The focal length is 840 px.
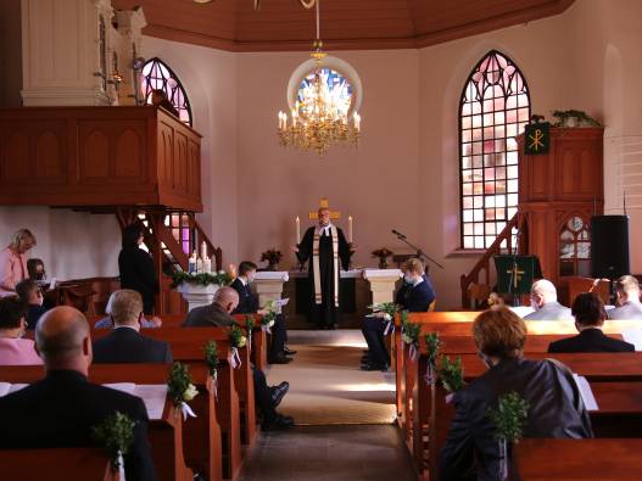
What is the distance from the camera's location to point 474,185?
1605 cm

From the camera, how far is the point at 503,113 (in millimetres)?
15578

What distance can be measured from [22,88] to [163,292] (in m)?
3.64

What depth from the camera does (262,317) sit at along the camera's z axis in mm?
8311

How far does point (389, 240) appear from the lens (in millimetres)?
16269

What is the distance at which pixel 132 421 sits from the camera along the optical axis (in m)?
2.84

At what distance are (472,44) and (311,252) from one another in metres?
5.02

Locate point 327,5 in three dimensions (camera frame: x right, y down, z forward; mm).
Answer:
(118, -4519, 16062)

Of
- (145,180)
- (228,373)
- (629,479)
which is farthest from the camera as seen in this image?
(145,180)

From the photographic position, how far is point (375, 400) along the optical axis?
7.99 metres

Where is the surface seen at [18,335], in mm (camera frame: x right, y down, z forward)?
(-1920, 604, 5331)

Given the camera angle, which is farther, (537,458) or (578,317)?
(578,317)

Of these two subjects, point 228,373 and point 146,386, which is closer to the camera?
point 146,386

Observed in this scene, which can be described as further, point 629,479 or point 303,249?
point 303,249

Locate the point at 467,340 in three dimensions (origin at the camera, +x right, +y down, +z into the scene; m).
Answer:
(1.04, 0.71, 5.92)

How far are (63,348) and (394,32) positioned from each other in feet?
46.1

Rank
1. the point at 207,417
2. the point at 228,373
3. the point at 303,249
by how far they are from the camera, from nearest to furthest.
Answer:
the point at 207,417, the point at 228,373, the point at 303,249

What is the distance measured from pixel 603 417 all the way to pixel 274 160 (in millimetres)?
12588

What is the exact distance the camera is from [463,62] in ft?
51.6

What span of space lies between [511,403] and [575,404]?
0.59 m

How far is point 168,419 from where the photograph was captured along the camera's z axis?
369 centimetres

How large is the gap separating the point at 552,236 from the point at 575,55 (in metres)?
3.43

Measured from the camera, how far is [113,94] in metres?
11.9
